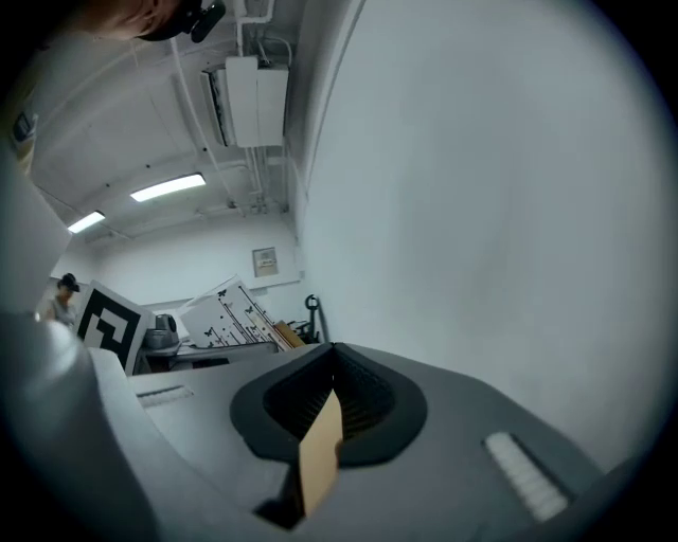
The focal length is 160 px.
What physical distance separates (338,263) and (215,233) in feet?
9.926

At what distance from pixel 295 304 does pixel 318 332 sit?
3.546ft

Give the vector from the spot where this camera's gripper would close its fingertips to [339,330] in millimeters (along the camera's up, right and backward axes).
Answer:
(-452, 36, -1075)

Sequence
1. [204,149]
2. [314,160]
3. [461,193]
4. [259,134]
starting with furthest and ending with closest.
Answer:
1. [204,149]
2. [259,134]
3. [314,160]
4. [461,193]

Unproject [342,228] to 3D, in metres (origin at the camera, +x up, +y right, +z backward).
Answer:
(0.183, 0.034, -0.775)

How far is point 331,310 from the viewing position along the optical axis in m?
1.352

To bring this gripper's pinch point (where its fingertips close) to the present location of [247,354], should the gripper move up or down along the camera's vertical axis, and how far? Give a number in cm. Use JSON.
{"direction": "down", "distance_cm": 2.8}

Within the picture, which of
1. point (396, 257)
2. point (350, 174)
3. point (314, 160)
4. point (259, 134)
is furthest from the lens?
point (259, 134)

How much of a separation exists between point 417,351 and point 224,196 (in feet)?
11.256

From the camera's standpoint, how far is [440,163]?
0.793ft

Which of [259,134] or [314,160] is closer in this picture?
[314,160]

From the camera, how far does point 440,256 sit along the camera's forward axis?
291mm

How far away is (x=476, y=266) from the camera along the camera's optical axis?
0.220m

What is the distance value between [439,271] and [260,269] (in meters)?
3.034

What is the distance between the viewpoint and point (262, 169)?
2.057 m

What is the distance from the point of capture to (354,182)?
576 mm

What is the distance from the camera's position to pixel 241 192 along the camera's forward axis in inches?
97.32

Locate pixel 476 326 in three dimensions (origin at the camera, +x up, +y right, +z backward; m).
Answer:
(-0.111, 0.253, -0.224)

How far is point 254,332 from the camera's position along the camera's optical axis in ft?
0.527

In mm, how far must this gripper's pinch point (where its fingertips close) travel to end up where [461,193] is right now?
306

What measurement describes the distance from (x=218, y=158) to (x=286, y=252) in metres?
1.953

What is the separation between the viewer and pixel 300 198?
6.275 ft

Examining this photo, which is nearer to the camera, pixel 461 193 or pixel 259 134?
pixel 461 193

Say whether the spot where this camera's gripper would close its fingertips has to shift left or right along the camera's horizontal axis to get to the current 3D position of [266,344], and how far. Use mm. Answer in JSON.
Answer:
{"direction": "left", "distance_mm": 64}

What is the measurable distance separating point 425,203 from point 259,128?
1.785 meters

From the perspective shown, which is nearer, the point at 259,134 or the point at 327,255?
the point at 327,255

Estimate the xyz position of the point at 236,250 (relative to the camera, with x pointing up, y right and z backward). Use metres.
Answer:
(0.285, -1.893, -2.785)
